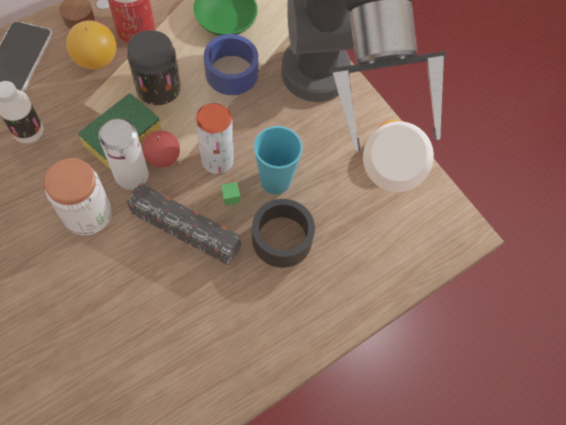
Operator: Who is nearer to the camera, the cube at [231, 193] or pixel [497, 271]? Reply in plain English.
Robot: Closer: the cube at [231, 193]
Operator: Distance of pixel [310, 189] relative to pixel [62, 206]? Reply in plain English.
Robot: 38.4 cm or so.
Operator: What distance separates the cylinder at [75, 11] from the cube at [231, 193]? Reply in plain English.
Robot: My estimate is 45.0 cm.
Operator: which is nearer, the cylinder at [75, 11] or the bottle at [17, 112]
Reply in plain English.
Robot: The bottle is the nearer one.
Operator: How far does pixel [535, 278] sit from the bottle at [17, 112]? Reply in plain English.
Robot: They're about 156.2 cm apart.
